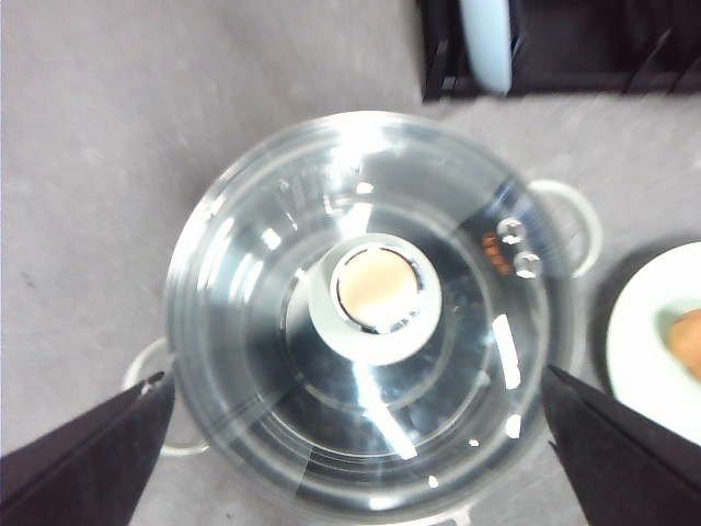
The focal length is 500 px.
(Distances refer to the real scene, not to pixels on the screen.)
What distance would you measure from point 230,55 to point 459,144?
0.29m

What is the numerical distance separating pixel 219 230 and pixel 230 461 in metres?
0.14

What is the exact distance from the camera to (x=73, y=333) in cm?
42.6

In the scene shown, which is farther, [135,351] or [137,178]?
[137,178]

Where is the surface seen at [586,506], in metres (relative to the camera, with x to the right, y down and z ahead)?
(0.045, 0.049, 0.101)

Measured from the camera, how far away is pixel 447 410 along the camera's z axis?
1.134 feet

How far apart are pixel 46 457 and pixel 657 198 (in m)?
0.51

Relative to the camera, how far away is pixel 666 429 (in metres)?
0.09

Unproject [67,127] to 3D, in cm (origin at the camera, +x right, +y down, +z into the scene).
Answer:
(-27.9, -12.6, 46.9)

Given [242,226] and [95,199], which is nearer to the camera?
[242,226]

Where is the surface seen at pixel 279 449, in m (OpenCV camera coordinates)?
(-0.050, 0.110, 0.293)

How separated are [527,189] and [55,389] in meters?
0.40

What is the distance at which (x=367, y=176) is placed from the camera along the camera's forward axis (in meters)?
0.35

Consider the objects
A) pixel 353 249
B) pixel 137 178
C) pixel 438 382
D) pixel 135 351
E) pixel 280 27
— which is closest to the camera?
pixel 353 249

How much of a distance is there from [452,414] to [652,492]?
26.5 cm

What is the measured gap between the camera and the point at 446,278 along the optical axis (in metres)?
0.41

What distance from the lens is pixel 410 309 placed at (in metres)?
0.24

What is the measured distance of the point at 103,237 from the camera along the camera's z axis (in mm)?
446

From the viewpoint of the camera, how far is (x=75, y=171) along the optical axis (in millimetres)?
460

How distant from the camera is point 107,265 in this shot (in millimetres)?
440

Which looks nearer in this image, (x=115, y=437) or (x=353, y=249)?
(x=115, y=437)

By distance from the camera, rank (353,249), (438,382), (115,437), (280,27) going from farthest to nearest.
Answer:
1. (280,27)
2. (438,382)
3. (353,249)
4. (115,437)

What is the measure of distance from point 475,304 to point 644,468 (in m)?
0.32
